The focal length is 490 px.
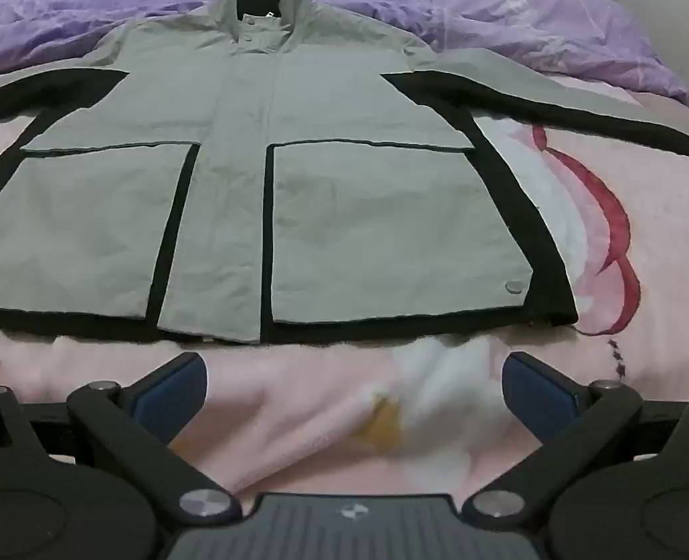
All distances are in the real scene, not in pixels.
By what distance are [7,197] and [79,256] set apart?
13.4 centimetres

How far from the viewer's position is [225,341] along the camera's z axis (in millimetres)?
308

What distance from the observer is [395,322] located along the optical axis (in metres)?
0.327

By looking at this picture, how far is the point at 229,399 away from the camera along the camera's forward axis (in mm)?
283

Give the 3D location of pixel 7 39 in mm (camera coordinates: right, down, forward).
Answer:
(-593, -403, 649)

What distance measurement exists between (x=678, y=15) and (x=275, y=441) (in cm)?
188.5

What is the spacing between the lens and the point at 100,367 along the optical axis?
281 millimetres

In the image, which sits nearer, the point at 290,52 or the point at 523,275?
the point at 523,275

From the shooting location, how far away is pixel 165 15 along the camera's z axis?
74.1 centimetres

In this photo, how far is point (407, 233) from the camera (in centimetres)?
39.2

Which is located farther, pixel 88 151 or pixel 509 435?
pixel 88 151

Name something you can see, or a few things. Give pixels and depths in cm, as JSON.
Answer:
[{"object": "pink blanket", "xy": [685, 274], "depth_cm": 39.9}, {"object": "jacket", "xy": [244, 187], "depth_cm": 41.9}, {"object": "purple duvet", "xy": [519, 13], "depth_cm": 88.5}]

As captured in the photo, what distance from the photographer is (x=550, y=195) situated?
1.591ft

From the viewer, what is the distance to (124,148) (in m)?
0.450

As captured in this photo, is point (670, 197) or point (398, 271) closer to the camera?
point (398, 271)

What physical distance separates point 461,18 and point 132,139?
614 millimetres

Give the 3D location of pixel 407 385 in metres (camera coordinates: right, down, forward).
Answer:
(0.038, 0.064, 0.297)

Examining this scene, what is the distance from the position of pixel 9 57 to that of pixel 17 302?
2.070 ft
